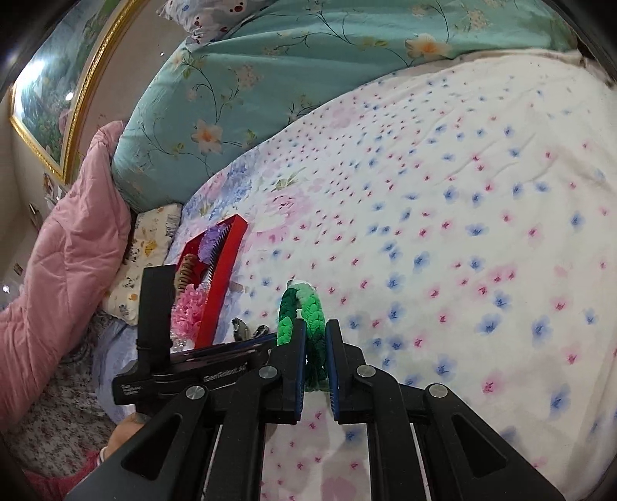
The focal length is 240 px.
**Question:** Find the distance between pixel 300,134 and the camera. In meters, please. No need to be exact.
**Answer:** 0.46 meters

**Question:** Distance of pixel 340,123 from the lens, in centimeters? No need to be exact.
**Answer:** 41 centimeters

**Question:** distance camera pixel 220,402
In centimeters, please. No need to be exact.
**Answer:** 7 centimeters

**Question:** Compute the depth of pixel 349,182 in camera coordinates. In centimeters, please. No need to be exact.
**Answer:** 32 centimeters

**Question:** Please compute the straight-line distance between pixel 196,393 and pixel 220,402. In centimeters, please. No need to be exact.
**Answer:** 1 centimeter

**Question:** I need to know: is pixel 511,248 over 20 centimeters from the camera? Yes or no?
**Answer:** No

